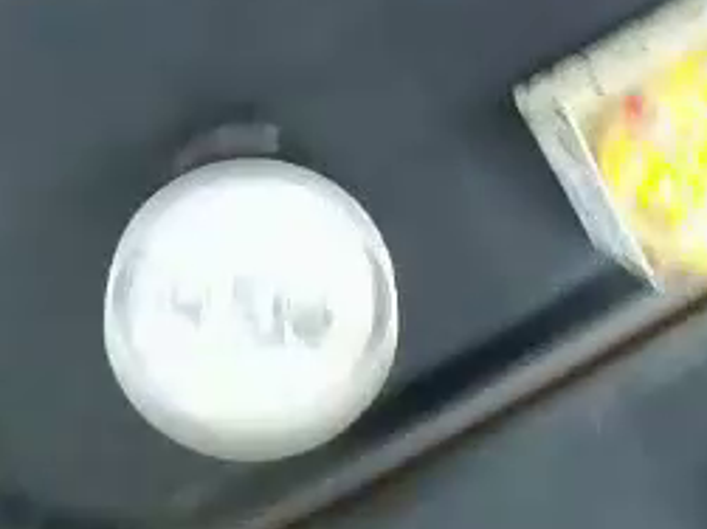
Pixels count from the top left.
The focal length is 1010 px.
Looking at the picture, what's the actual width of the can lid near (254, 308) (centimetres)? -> approx. 5.1 cm
